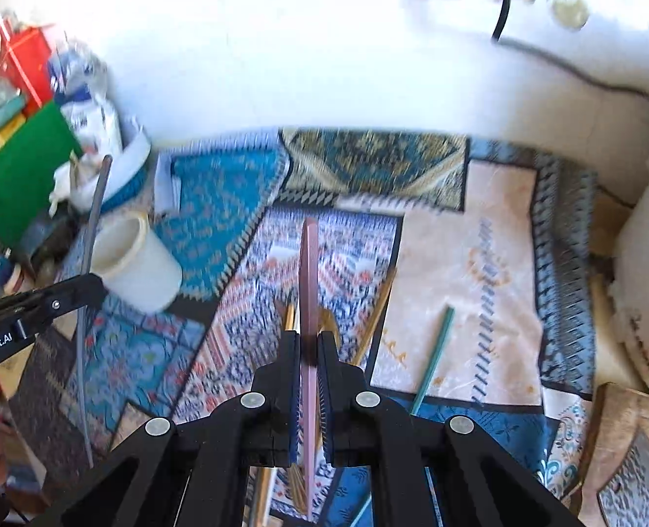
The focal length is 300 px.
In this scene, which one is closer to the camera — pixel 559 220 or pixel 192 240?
pixel 559 220

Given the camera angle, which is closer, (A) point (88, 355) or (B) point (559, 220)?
(B) point (559, 220)

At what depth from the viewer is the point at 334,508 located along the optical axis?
187mm

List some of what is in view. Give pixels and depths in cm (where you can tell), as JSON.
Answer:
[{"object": "pink chopstick", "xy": [310, 276]}, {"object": "green stick", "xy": [434, 359], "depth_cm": 24.4}]

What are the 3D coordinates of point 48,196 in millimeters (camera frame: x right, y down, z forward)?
(-537, -135, 396)

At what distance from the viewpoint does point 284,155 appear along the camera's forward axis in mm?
412

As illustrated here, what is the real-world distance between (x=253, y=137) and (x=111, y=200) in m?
0.26

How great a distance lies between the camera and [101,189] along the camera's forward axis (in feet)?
0.53

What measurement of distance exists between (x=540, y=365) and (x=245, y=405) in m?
0.28

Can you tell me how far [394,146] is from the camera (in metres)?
0.34

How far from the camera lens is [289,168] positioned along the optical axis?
422 mm

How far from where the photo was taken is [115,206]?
1.376ft

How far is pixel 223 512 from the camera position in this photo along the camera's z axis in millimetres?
41

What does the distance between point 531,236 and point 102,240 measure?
507mm

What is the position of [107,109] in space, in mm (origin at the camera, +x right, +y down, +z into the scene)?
(-317, -232, 318)

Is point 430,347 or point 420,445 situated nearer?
point 420,445

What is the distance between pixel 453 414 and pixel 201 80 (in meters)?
0.49

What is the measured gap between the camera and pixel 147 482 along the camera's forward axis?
43 mm
